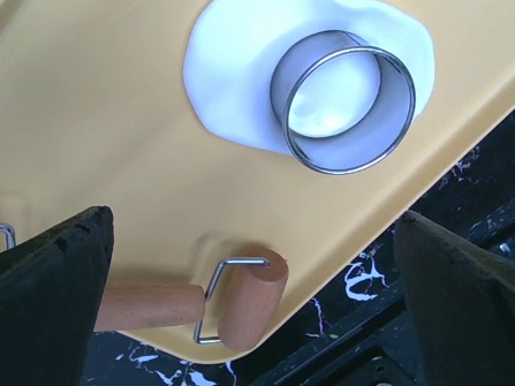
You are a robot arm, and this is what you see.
Q1. If air were blown at the rolling pin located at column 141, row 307 from the photo's middle outward, which way would the rolling pin be pushed, left or right?
A1. left

Q2. If this image were rotated 180 degrees, which side of the rolling pin would the gripper be on, left or right?
A2. left

